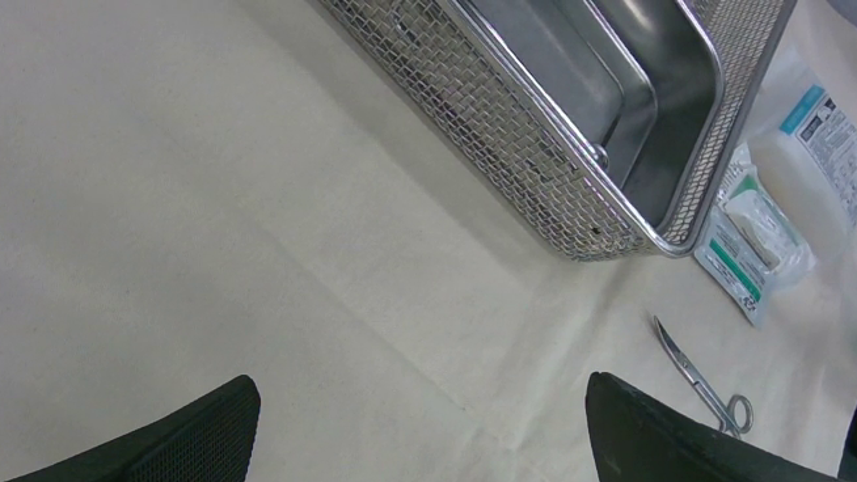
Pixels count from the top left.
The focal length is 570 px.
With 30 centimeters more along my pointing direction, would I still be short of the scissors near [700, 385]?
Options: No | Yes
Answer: No
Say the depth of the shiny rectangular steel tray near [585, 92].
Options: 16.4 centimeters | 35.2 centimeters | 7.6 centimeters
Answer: 35.2 centimeters
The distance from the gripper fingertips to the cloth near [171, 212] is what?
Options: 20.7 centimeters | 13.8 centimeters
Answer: 13.8 centimeters
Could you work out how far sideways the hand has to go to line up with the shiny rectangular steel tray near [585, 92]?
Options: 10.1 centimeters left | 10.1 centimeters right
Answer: 10.1 centimeters right
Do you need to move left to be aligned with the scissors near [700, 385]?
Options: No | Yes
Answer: No
